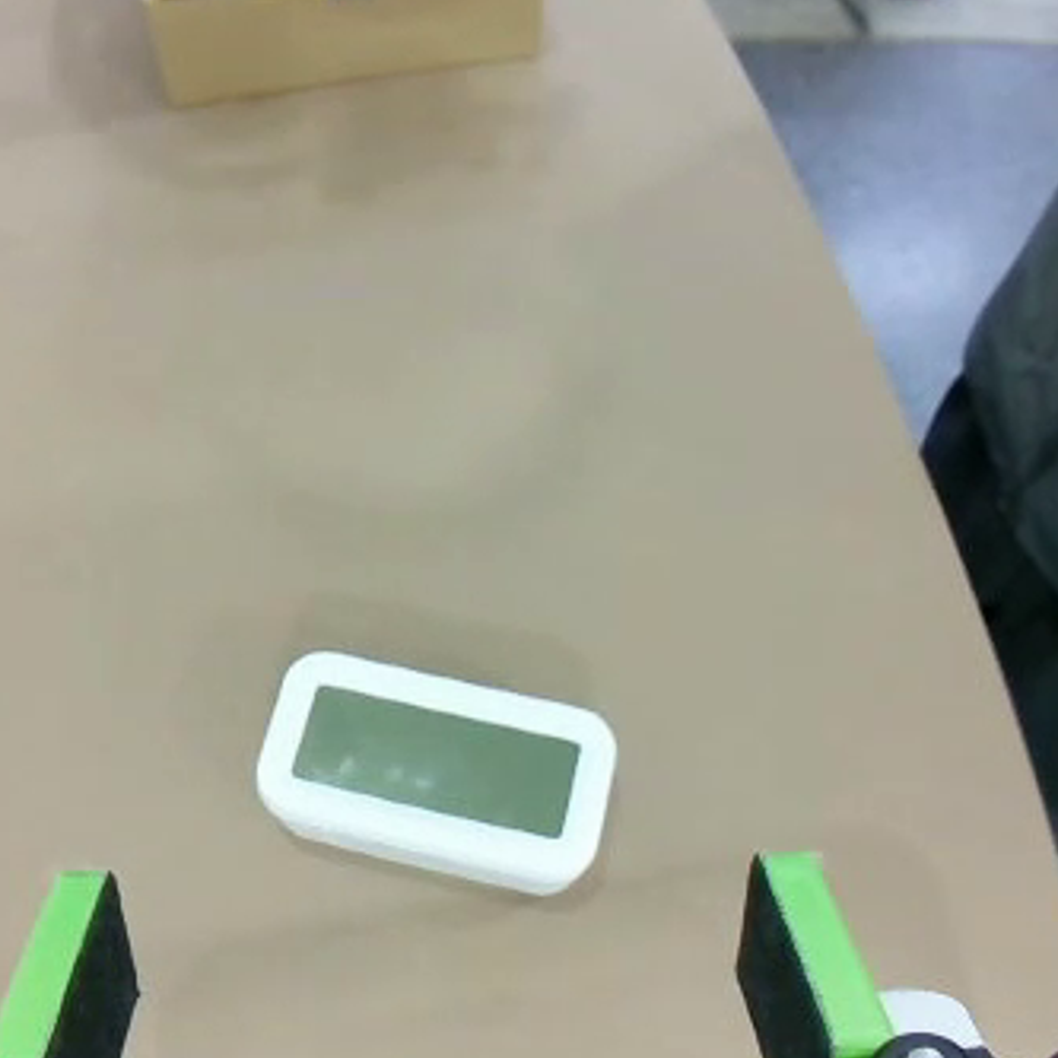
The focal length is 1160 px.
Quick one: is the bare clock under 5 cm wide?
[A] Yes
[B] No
B
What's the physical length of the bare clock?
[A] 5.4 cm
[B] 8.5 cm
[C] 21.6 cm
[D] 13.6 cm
D
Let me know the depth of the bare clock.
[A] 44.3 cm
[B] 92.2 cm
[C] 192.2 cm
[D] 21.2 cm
A
